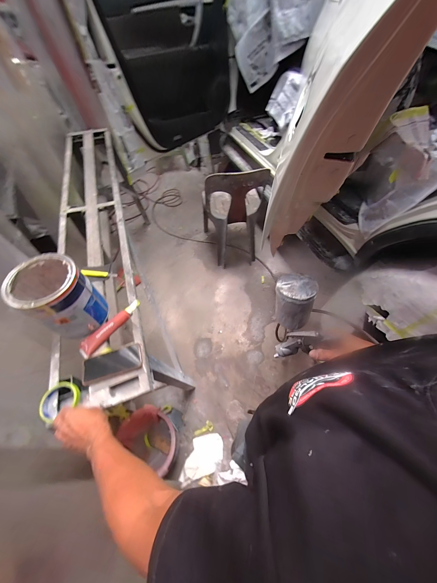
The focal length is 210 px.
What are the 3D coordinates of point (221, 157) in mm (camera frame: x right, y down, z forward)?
(38, -1508, 2397)

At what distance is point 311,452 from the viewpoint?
0.146m

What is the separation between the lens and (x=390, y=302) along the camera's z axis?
0.863 metres

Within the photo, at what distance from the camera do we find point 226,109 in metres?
1.906

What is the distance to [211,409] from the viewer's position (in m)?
1.255

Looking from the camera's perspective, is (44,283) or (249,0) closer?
(44,283)

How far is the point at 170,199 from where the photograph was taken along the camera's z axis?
245.6cm

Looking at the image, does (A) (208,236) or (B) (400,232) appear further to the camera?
(A) (208,236)

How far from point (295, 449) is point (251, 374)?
129.2 cm

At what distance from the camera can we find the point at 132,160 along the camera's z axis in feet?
5.078

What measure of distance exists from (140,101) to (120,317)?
1425 millimetres

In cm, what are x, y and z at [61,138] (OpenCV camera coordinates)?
(-107.0, -104.4, 145.7)

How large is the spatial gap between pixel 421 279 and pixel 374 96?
73.6 cm

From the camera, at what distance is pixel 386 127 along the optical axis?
0.469 m

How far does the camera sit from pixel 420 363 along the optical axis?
0.204 metres

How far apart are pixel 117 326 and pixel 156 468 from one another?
2.760 ft

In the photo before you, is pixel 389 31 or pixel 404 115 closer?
pixel 389 31

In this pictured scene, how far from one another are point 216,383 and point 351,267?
1050 mm

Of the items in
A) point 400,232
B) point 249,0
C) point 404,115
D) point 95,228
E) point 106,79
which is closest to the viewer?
point 404,115

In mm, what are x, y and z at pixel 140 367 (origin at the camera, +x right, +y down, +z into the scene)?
(-229, 221, 624)

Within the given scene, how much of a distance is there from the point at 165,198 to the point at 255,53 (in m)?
1.412

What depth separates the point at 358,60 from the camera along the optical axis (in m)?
0.219

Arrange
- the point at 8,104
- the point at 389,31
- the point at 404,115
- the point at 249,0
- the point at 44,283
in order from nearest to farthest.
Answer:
1. the point at 389,31
2. the point at 404,115
3. the point at 44,283
4. the point at 8,104
5. the point at 249,0
